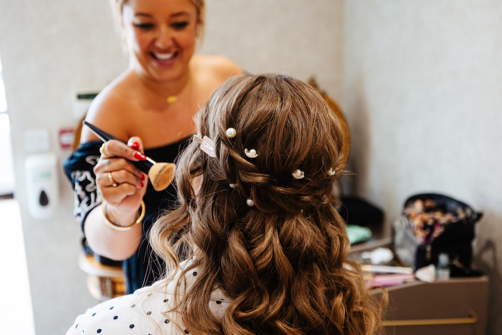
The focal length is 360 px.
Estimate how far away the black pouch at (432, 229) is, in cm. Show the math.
Edge pixels: (393, 234), (474, 234)
Real span ≈ 23.8 cm
Span in pixels = 474 − 393 = 81 px
Depth = focal length × real span ÷ span in pixels = 360 × 23.8 ÷ 81 = 105.8 cm
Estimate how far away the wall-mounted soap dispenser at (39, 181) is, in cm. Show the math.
Edge pixels: (40, 153), (43, 218)
Real span ≈ 32.3 cm
Span in pixels = √((43 − 40)² + (218 − 153)²) = 65 px
Depth = focal length × real span ÷ span in pixels = 360 × 32.3 ÷ 65 = 178.9 cm
